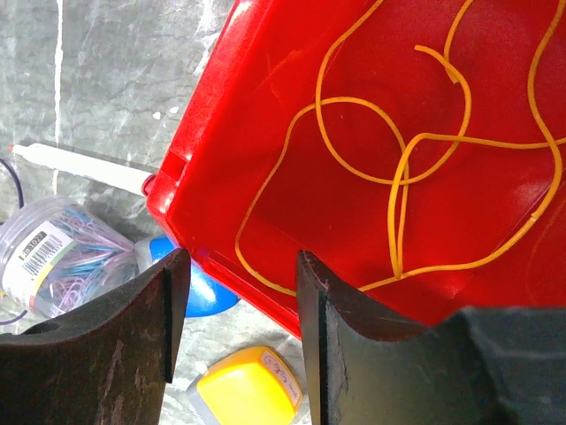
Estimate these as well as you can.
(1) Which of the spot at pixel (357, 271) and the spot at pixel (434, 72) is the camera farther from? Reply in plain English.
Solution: That would be the spot at pixel (357, 271).
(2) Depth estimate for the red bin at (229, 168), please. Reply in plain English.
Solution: The red bin at (229, 168) sits about 5.2 inches away.
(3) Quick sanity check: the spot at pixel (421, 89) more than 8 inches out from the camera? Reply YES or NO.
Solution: NO
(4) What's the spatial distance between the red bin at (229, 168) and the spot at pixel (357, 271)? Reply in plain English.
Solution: Straight line: 3.2 inches.
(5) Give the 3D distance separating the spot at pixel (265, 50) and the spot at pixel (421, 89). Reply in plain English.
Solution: It's about 3.1 inches.
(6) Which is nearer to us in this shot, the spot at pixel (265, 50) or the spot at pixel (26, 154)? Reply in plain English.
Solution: The spot at pixel (265, 50) is nearer.
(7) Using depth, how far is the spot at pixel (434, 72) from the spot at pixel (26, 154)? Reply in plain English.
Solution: About 8.8 inches apart.
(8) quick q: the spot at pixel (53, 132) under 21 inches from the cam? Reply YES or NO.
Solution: YES
